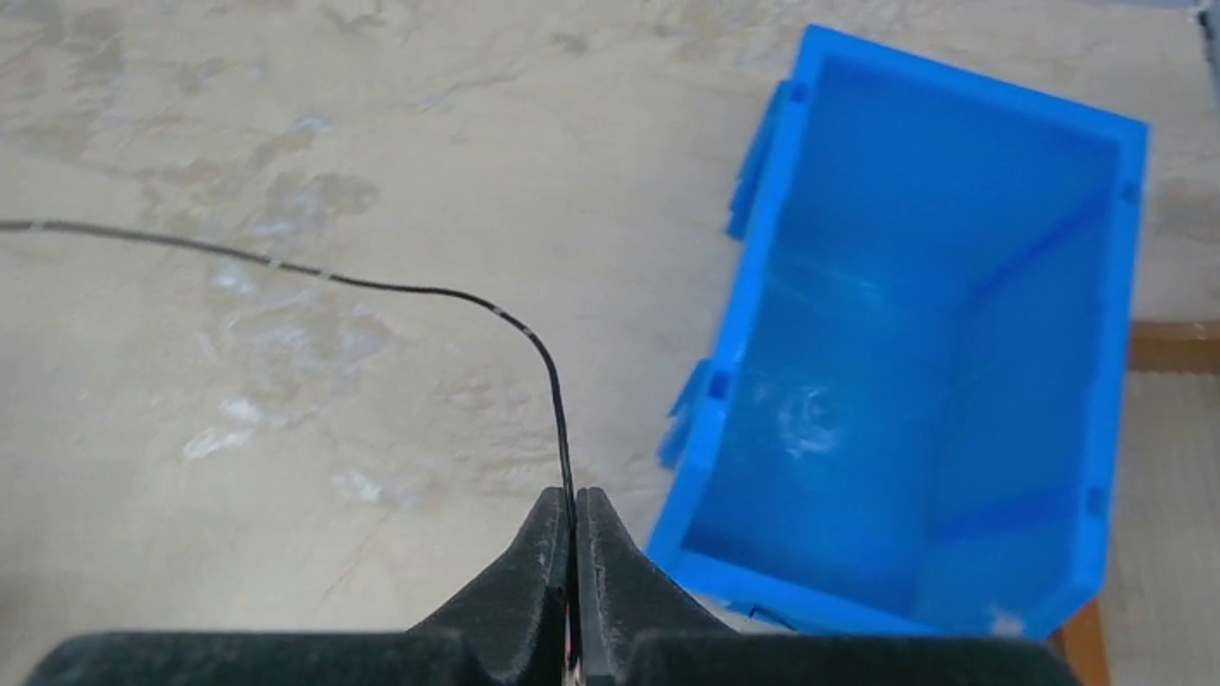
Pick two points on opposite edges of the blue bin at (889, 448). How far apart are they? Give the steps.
True size ≈ 15.1 cm
Edges: (727, 304), (1119, 417)
Size in pixels = √((1119 - 727)² + (417 - 304)²) = 408 px
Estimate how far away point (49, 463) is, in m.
0.359
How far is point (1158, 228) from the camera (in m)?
0.435
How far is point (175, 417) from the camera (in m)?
0.369
